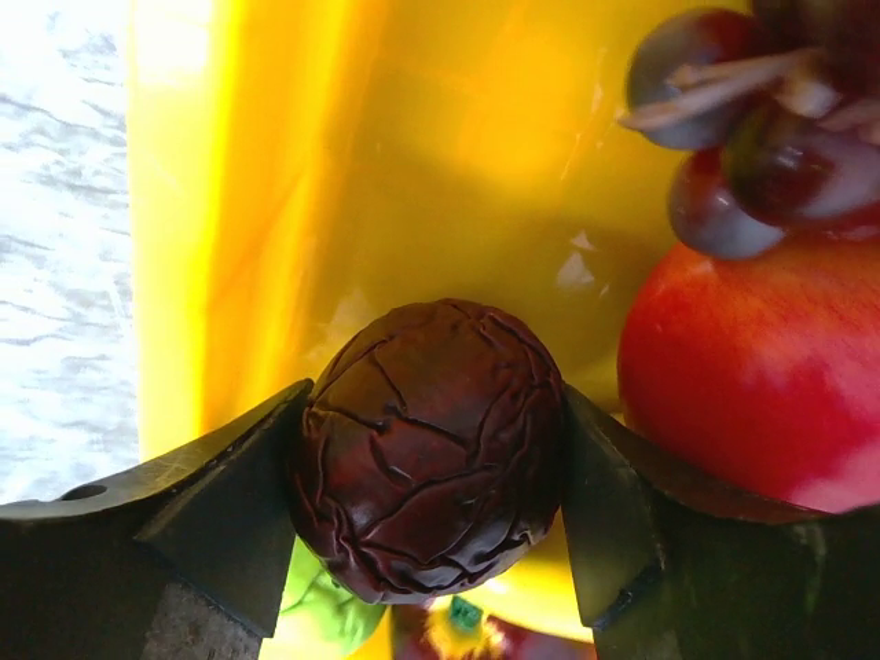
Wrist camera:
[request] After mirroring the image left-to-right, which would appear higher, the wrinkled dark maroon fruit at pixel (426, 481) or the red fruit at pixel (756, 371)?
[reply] the red fruit
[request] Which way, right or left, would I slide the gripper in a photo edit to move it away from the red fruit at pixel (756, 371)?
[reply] left
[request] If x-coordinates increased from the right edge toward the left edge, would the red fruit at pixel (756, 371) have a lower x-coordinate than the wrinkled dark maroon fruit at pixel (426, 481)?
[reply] yes
